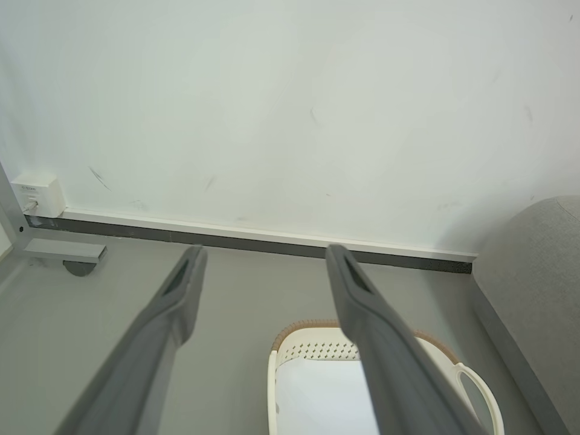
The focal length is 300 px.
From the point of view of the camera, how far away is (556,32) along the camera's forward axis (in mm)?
541

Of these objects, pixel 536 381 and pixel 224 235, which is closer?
pixel 536 381

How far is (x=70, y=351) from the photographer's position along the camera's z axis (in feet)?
1.597

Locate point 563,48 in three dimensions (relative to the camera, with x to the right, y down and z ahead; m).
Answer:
(0.487, -0.302, 0.556)

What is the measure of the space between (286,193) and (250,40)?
320 millimetres

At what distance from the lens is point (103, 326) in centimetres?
53.8

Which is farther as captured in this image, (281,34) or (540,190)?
(540,190)

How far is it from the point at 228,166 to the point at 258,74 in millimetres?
199

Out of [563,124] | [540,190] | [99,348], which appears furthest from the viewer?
[540,190]

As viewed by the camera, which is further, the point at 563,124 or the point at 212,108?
the point at 563,124

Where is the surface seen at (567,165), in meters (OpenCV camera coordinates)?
(0.612, -0.115, 0.691)

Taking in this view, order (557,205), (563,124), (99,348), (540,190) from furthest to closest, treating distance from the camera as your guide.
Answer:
(540,190) → (563,124) → (557,205) → (99,348)

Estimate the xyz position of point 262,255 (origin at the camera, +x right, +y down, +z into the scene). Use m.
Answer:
(-0.073, 0.102, 0.788)

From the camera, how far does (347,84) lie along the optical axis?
575 mm

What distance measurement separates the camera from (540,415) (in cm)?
50.9

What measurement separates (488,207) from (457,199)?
8.7 cm

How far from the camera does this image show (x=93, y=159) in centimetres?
62.9

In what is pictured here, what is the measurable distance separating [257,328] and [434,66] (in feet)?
1.988

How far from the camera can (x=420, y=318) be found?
27.97 inches

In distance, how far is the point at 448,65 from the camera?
1.853ft

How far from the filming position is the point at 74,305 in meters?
0.562

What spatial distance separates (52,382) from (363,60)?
30.91 inches

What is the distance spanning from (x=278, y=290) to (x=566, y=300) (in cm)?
51.3
